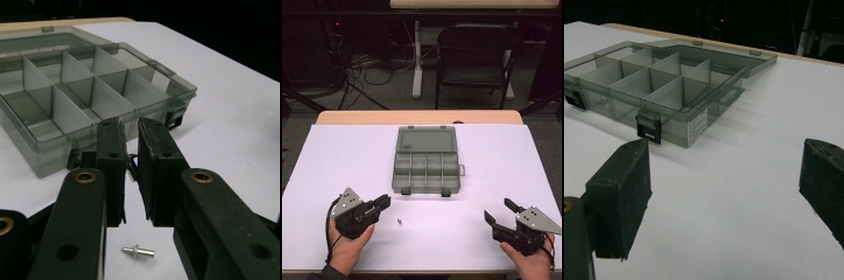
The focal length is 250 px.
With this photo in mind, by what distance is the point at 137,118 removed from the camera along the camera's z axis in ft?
0.775

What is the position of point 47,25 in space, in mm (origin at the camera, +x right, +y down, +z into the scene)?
(-188, -233, 495)

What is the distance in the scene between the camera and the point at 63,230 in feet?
0.175

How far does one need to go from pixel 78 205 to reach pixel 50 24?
53.8 centimetres

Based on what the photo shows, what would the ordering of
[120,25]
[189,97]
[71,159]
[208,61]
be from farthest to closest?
[120,25] → [208,61] → [189,97] → [71,159]

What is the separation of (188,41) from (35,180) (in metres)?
0.481

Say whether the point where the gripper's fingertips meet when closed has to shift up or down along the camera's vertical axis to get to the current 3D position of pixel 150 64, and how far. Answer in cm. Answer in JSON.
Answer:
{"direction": "up", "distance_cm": 10.2}

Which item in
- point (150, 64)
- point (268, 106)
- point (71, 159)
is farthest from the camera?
point (268, 106)

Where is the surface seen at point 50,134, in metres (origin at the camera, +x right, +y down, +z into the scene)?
(-0.086, -0.005, 0.235)

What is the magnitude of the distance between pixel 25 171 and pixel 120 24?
445mm

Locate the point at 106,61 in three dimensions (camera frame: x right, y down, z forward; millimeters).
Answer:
(-42, -97, 309)

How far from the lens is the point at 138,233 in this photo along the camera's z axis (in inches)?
7.25

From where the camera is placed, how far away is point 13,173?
0.630 ft

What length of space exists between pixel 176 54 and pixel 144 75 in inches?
7.99

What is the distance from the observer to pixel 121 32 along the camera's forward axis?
50.6 centimetres

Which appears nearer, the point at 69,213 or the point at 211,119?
the point at 69,213

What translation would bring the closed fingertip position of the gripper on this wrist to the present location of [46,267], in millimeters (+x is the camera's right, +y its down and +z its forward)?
(-15, 16, -69)

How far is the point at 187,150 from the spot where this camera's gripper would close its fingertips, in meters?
0.166

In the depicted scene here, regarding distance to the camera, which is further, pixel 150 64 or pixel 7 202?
pixel 150 64

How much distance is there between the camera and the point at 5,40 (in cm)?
34.7

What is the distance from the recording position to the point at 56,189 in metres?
0.192

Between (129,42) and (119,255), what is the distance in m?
0.399

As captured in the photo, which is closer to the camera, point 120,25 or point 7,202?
point 7,202

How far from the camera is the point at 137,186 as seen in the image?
21.7 cm

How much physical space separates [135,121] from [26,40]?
246 mm

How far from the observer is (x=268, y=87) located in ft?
1.548

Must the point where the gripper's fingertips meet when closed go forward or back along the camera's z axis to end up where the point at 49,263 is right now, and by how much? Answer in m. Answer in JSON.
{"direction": "back", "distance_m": 0.068}
